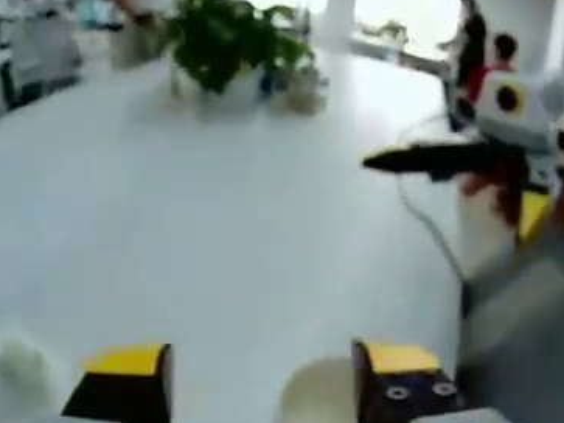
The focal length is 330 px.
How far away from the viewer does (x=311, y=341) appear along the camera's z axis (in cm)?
31.8

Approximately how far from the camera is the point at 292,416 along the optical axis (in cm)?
16.2

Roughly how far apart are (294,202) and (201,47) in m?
0.457

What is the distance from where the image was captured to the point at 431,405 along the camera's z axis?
0.071 metres

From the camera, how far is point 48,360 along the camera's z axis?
0.245 meters

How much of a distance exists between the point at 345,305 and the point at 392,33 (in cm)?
443.5

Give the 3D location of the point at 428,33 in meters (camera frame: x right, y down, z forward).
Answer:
(2.263, -2.645, 4.138)

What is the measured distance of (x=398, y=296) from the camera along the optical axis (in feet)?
1.235

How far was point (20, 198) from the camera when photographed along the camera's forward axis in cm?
43.3

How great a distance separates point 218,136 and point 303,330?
1.560 ft

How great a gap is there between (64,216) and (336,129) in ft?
2.007

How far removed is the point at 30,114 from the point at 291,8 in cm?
79.8

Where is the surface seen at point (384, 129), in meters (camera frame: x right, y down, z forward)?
(0.270, -0.210, 0.820)

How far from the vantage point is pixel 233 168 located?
1.879 ft

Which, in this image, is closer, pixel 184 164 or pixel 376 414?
pixel 376 414

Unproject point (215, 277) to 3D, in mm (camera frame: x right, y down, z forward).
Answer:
(-76, 76, 372)

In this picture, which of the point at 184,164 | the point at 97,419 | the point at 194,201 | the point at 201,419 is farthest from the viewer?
the point at 184,164

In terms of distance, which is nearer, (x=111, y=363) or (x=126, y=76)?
(x=111, y=363)

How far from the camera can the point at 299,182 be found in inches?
21.98

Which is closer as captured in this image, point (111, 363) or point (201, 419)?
point (111, 363)

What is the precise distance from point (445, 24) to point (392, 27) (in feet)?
3.543

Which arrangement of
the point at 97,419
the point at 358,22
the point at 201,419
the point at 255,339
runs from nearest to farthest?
the point at 97,419, the point at 201,419, the point at 255,339, the point at 358,22

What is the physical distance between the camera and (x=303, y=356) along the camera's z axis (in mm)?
302
